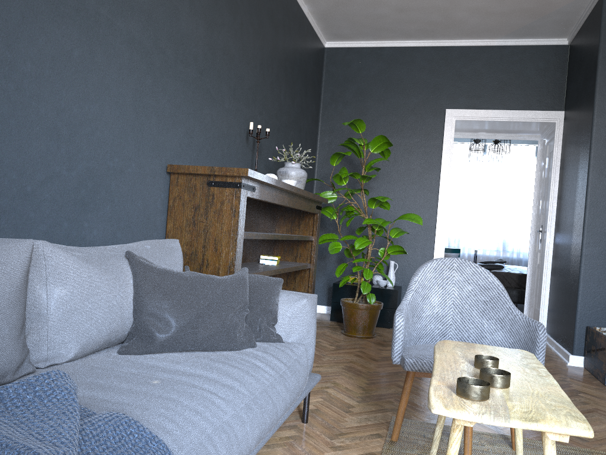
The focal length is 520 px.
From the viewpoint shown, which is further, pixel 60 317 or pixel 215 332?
pixel 215 332

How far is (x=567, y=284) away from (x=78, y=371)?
13.7ft

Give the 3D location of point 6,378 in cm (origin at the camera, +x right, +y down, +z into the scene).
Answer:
(-77, 37, 136)

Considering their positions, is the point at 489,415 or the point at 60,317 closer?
the point at 489,415

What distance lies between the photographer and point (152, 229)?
2.68m

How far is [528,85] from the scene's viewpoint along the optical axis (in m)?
5.32

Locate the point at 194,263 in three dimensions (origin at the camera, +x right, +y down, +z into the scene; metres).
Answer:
(-0.56, 0.14, 2.73)

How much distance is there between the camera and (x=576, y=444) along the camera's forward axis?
2.43 m

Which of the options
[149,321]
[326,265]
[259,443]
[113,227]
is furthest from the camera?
[326,265]

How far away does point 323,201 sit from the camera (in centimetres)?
430

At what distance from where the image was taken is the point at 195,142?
3.06m

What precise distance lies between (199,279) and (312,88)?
158 inches

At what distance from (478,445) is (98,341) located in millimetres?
1658

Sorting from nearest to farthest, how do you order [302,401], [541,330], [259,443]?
[259,443] < [541,330] < [302,401]

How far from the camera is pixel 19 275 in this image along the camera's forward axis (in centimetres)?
139

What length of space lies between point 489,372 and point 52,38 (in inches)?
72.5

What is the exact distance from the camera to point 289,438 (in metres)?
2.22

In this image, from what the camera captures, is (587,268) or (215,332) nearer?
(215,332)

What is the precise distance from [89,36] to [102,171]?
54cm

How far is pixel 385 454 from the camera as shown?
2135 millimetres

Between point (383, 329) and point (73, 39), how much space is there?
3867 mm

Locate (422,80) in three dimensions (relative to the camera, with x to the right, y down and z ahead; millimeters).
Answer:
(1276, -1655, 5587)

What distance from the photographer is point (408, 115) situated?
18.4 ft
